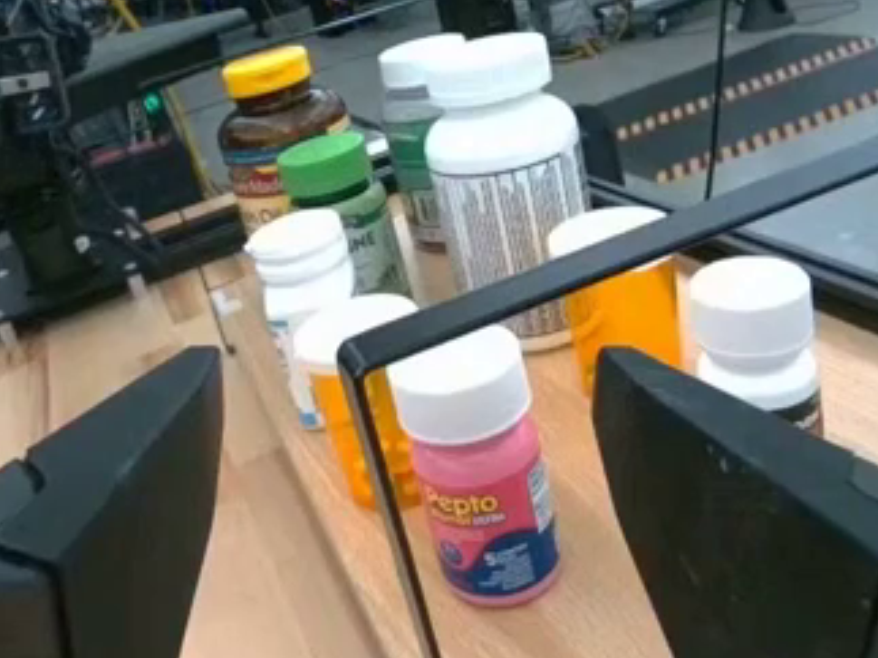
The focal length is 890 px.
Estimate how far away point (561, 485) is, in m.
0.312
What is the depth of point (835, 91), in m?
3.045
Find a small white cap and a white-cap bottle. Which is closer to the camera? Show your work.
Small white cap: at (751, 292), depth ≈ 25.7 cm
White-cap bottle: at (501, 140), depth ≈ 35.0 cm
Comparison: 25.7 < 35.0
Answer: small white cap
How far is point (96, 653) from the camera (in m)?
0.066
